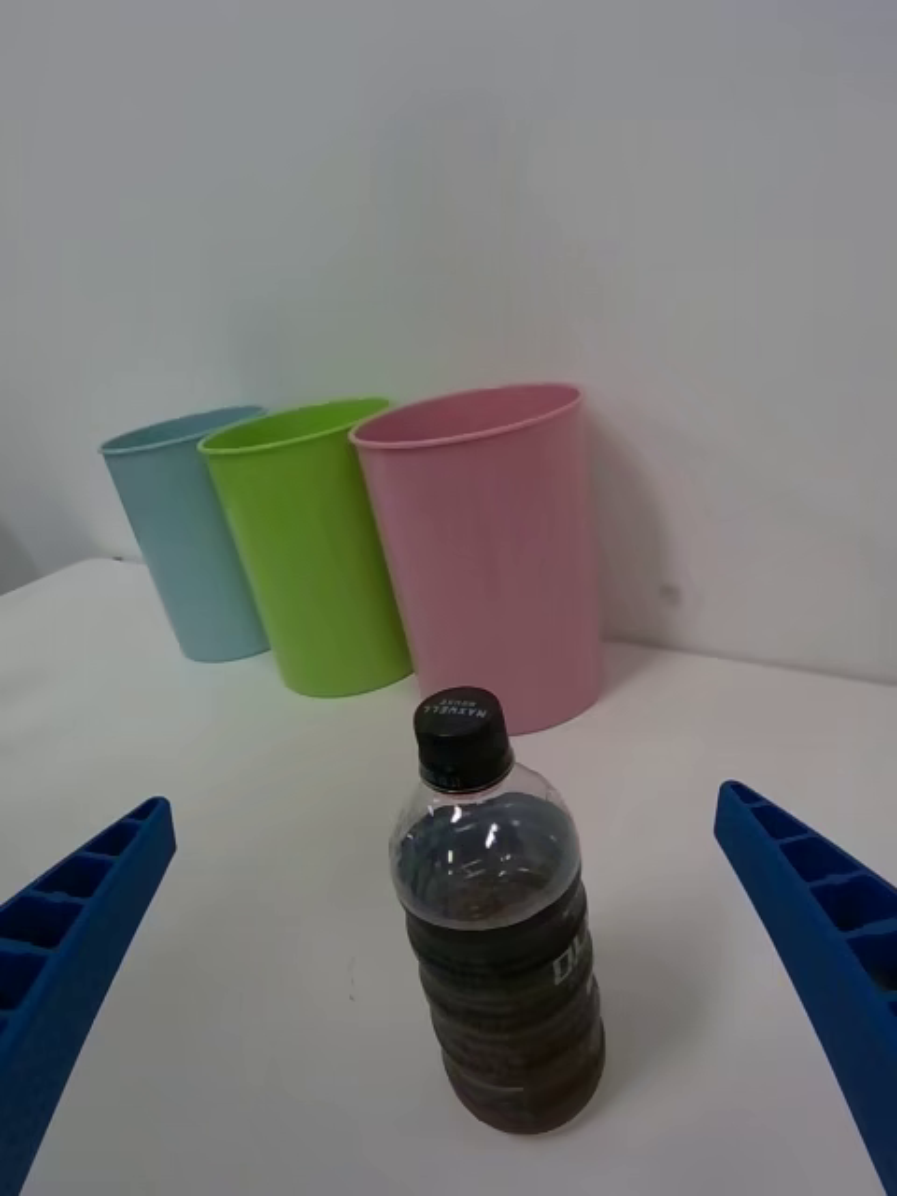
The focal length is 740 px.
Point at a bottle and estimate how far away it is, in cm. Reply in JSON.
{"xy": [494, 916], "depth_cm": 23.9}
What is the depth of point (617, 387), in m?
0.54
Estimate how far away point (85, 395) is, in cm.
96.3
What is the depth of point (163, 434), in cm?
76.5
